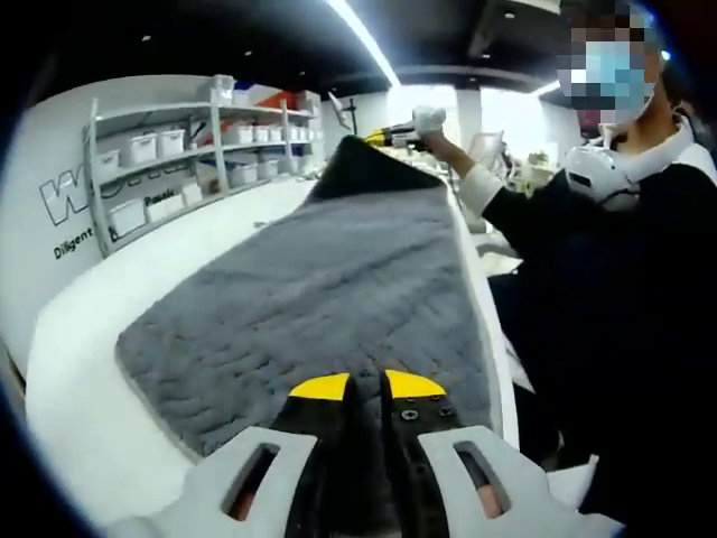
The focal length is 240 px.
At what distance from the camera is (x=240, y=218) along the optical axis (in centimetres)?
55.7

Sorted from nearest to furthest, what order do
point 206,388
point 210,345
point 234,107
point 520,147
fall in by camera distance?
point 206,388
point 210,345
point 234,107
point 520,147

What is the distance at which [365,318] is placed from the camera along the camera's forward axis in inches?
6.59

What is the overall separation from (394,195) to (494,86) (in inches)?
226.10

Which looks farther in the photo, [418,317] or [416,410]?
[418,317]

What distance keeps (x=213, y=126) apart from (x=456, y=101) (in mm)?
4984

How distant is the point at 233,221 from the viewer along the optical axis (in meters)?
0.54

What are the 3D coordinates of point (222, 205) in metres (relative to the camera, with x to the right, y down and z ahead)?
(-0.625, -0.278, 0.899)

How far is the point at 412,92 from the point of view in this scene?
442.8 centimetres

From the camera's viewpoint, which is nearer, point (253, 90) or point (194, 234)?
point (194, 234)

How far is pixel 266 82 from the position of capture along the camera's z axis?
10.359 ft

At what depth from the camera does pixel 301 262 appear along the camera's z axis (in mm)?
258

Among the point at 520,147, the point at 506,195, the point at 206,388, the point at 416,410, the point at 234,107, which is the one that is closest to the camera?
the point at 416,410

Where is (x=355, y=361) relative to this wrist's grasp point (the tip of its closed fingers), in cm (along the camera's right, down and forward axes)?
(-0.2, 0.5, 0.9)

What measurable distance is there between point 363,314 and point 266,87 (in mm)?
5004

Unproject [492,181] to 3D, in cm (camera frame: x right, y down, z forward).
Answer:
(29.5, -19.8, 45.7)

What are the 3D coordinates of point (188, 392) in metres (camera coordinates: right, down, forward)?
(-0.112, 0.080, 0.106)

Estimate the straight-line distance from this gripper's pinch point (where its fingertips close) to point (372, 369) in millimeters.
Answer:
11

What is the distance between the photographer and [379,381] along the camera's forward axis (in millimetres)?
117

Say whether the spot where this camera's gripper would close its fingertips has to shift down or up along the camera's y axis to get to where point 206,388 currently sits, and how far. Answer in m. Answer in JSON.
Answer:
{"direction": "down", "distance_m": 0.026}

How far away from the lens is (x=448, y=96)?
418.2cm

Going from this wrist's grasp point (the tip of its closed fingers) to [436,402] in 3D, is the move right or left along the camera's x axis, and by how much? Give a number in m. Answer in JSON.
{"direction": "right", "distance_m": 0.031}

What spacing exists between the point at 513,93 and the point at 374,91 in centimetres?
341.2

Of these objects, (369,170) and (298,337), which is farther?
(369,170)

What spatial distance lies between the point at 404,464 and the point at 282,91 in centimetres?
544.9

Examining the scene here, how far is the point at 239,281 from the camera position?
0.767 ft

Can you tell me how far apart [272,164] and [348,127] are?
1.75m
